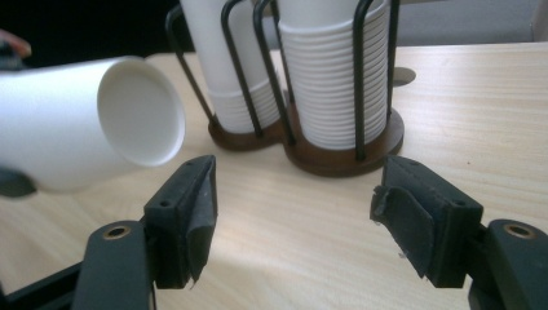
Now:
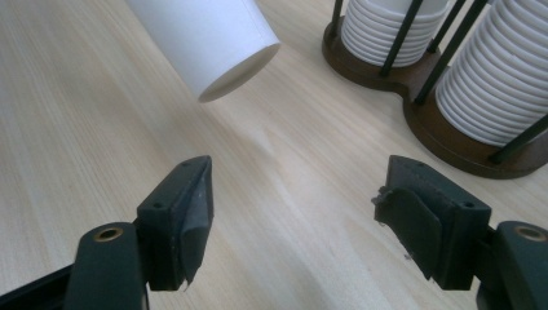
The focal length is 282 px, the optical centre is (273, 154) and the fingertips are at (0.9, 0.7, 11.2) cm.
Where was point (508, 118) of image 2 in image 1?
[345, 124]
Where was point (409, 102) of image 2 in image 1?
[286, 146]
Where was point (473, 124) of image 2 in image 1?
[331, 140]
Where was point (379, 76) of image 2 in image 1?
[258, 139]
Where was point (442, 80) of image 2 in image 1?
[299, 121]
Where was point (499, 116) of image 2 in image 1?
[339, 126]
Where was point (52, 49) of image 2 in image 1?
out of view
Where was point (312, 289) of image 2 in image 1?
out of view
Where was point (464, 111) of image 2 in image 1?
[320, 134]
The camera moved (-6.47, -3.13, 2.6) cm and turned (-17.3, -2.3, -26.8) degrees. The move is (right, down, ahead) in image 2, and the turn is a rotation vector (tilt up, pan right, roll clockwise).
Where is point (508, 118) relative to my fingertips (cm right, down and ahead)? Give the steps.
Match in image 1: (345, 124)
Lens distortion: small
With the camera's turn undone = (345, 124) rotated by (17.3, 2.3, 26.8) degrees = (388, 77)
Parallax in x = 388 - 508 = -120 px
Pixels from centre = 388 - 273 = 115 px
Depth = (focal length * move right - pixels from centre * move ahead) / parallax = (282 * (-6.47) - 115 * 2.6) / (-120) = (-1824.54 - 299) / (-120) = -2123.54 / (-120) = 17.7 cm
Right of the camera ≈ 14.9 cm
Down from the camera ≈ -2.3 cm
From the fingertips = (right, down, depth) - fingertips = (14.9, -2.3, 17.7) - (0.9, 0.7, 11.2) = (14.0, -3.0, 6.5) cm
Between the fingers? no
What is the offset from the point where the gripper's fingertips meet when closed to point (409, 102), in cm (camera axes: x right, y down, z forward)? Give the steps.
Match in image 1: (286, 146)
Lens distortion: small
With the camera's turn undone = (286, 146) rotated by (17.3, 2.3, 26.8) degrees = (321, 70)
Parallax in x = 321 - 409 = -88 px
Pixels from centre = 321 - 273 = 48 px
Depth = (focal length * move right - pixels from centre * move ahead) / parallax = (282 * (-6.47) - 48 * 2.6) / (-88) = (-1824.54 - 124.8) / (-88) = -1949.34 / (-88) = 22.2 cm
Right of the camera = (x - centre x) * depth / focal length = (409 - 273) * 22.2 / 282 = 10.7 cm
Down from the camera = (y - centre y) * depth / focal length = (102 - 154) * 22.2 / 282 = -4.1 cm
From the fingertips = (right, down, depth) - fingertips = (10.7, -4.1, 22.2) - (0.9, 0.7, 11.2) = (9.8, -4.8, 11.0) cm
Between the fingers? no
